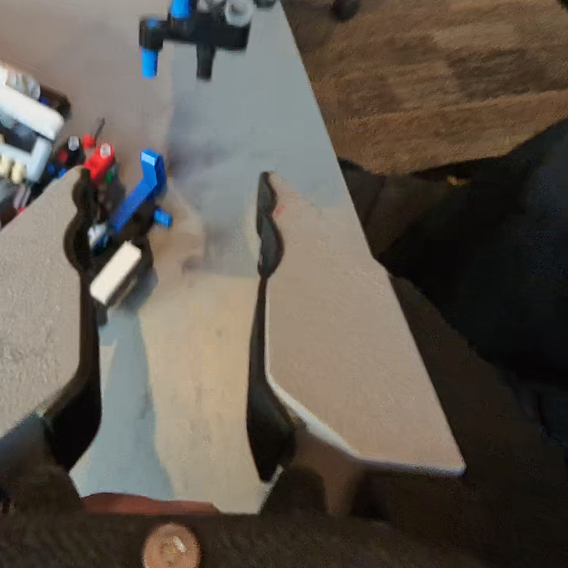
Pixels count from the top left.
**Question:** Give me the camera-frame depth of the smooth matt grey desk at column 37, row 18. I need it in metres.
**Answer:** Approximately 0.268 m.

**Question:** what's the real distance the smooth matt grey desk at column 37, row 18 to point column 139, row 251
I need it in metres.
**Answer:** Approximately 0.206 m.

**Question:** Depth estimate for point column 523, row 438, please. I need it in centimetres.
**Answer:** Approximately 7.7 cm.

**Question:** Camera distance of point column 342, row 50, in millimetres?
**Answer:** Approximately 1227 mm.

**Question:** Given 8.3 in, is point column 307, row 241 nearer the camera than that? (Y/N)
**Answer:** Y.

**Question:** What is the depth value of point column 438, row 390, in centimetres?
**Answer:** Approximately 8.1 cm.

